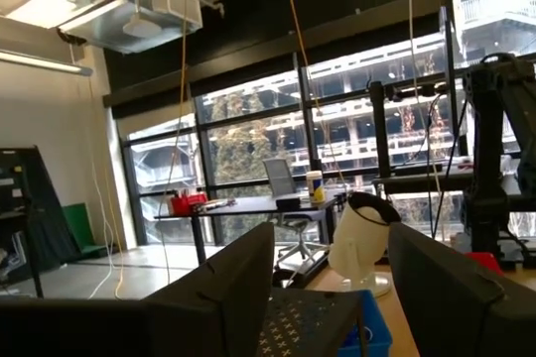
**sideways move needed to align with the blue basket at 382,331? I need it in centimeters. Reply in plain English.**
Seen from the wrist camera, the blue basket at 382,331 is offset from the fingertips by 9.3 cm to the right.

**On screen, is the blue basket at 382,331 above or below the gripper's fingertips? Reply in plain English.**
In the frame, the blue basket at 382,331 is below the gripper's fingertips.

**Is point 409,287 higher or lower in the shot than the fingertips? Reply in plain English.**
Point 409,287 is lower in the shot.

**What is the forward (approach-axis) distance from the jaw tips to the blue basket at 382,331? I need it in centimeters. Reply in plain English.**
The fingertips would draw even with the blue basket at 382,331 after a forward move of 22.1 cm.

